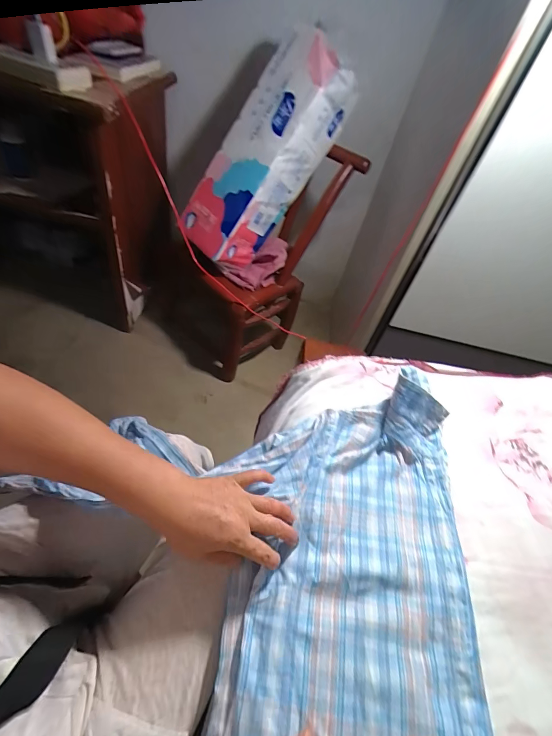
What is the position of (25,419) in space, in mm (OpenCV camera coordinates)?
(-212, 44, 296)

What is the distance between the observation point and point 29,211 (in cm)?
89.2

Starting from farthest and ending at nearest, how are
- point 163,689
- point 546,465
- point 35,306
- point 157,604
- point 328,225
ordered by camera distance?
1. point 328,225
2. point 35,306
3. point 546,465
4. point 157,604
5. point 163,689

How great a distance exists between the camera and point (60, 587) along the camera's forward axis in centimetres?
37.4

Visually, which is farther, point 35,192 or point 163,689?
point 35,192

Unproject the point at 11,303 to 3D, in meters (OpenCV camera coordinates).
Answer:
(-0.857, -0.209, 1.135)

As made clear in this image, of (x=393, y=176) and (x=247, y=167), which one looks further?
(x=393, y=176)

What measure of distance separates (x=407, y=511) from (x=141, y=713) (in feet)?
1.10

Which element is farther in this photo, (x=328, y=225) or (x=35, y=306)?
(x=328, y=225)

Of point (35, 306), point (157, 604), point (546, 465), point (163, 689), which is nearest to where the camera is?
point (163, 689)

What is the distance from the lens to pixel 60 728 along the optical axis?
27.6cm

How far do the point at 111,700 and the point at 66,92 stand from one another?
2.935ft

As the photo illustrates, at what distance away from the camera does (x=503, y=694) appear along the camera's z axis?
0.34 metres

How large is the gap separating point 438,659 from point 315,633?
12.5 centimetres

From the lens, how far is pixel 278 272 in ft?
3.27

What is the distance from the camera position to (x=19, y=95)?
686 millimetres

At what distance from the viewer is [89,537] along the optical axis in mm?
407

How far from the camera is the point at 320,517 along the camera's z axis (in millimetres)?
417

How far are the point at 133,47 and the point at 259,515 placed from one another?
0.96m

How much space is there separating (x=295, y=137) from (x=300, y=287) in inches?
14.76

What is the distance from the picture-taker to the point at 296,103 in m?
0.77

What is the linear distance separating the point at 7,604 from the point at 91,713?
0.393 ft

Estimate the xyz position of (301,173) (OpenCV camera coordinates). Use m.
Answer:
(0.064, -0.500, 0.898)
